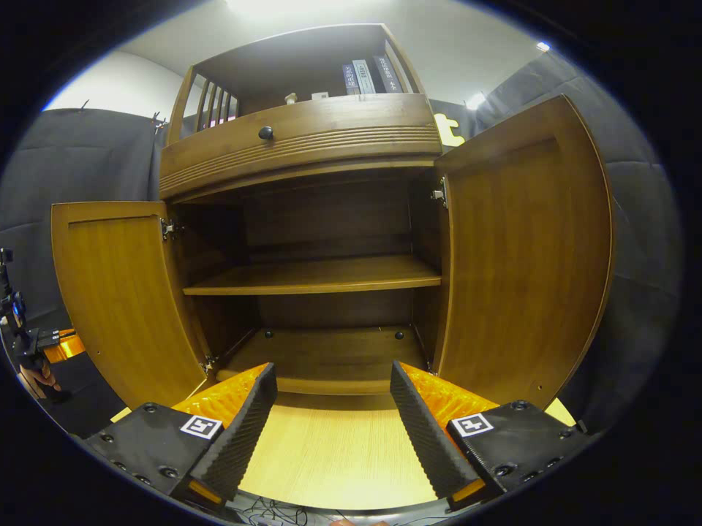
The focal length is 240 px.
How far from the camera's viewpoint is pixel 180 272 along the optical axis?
0.425 meters

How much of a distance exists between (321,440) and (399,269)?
0.466 metres

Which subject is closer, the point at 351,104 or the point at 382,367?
the point at 351,104

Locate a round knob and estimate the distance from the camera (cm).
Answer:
(265, 134), 31.7 cm

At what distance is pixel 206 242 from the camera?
0.530m

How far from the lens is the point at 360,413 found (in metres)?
0.468

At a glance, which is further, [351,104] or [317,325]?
[317,325]

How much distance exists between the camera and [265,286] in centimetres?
42.4

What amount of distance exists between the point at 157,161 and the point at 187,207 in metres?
0.837

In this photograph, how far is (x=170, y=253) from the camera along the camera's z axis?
0.389 metres

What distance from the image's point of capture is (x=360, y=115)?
317 mm

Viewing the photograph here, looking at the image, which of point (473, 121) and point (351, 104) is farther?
point (473, 121)

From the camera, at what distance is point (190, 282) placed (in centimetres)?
45.9

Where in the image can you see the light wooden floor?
[331, 460]

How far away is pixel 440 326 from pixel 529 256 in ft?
0.905

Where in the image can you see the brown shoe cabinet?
(316, 273)

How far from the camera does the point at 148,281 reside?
32.4 cm

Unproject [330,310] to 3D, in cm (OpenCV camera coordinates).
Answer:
(-7.2, 19.1, 80.7)

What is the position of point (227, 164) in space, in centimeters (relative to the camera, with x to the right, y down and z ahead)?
(-21.5, -20.3, 34.2)

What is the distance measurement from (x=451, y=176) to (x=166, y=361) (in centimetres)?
64.1
